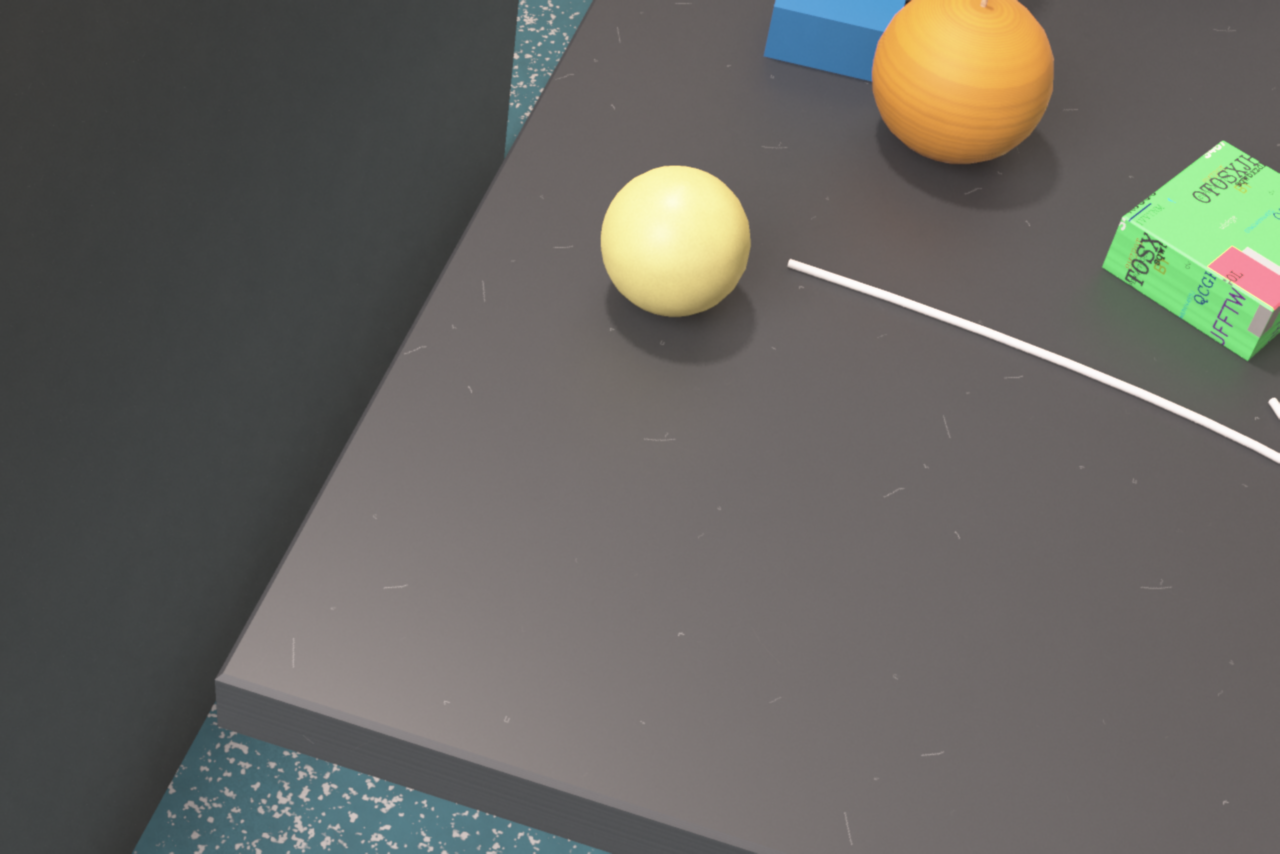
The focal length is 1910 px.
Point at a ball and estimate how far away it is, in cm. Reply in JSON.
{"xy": [675, 241], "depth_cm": 69.8}
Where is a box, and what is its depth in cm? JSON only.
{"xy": [1209, 249], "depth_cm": 76.3}
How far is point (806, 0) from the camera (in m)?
0.850
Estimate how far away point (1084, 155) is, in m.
0.843
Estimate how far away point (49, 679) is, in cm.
109.2
